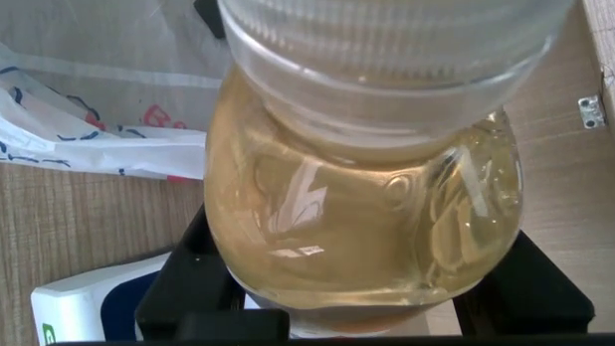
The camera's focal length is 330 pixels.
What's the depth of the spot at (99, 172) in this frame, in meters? 0.197 m
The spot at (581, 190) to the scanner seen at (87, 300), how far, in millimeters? 437 mm
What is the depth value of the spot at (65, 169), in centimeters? 18.4 cm
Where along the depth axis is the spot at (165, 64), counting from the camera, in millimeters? 252 mm
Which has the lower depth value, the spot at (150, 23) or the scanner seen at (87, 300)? the scanner seen at (87, 300)
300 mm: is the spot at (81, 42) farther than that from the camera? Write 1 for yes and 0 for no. 0
